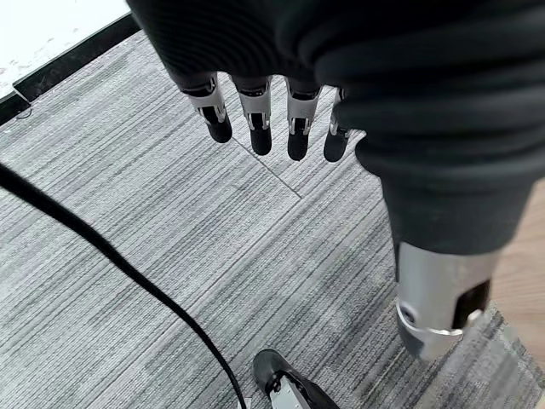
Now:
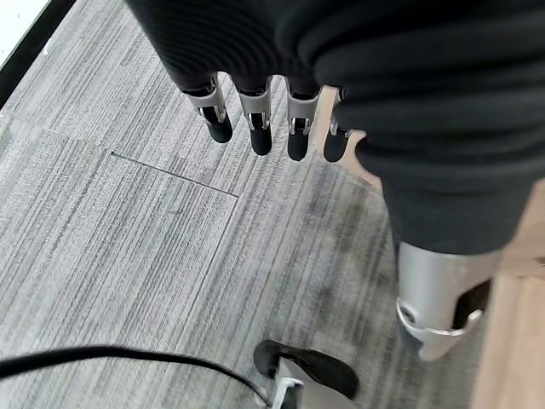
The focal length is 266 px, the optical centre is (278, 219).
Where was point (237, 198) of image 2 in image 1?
[299, 198]
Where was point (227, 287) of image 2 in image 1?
[256, 278]
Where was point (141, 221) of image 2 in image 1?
[204, 183]
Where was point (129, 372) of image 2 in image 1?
[130, 317]
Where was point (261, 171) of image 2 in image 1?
[333, 184]
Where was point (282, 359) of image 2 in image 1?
[285, 378]
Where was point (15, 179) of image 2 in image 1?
[113, 101]
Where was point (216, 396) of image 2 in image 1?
[200, 382]
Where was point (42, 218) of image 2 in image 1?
[120, 143]
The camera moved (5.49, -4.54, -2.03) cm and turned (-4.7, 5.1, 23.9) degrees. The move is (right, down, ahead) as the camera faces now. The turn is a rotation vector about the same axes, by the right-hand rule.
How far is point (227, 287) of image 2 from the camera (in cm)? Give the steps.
Same point in image 1: (256, 278)
Lens distortion: small
Without the rotation = (256, 278) rotated by (4.7, -5.1, -23.9) degrees = (254, 265)
Disparity in x = 254 − 227 = 27 px
Pixels from centre = 254 − 278 = -24 px
Depth = (focal length × move right − pixels from centre × move ahead) / disparity = (266 × 5.49 − (-24) × (-2.03)) / 27 = (1460.34 − 48.72) / 27 = 1411.62 / 27 = 52.3 cm
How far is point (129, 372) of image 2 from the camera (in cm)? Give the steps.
Same point in image 1: (130, 317)
Lens distortion: small
Without the rotation = (130, 317) rotated by (4.7, -5.1, -23.9) degrees = (154, 354)
Disparity in x = 154 − 129 = 25 px
Pixels from centre = 154 − 278 = -124 px
Depth = (focal length × move right − pixels from centre × move ahead) / disparity = (266 × 5.49 − (-124) × (-2.03)) / 25 = (1460.34 − 251.72) / 25 = 1208.62 / 25 = 48.3 cm
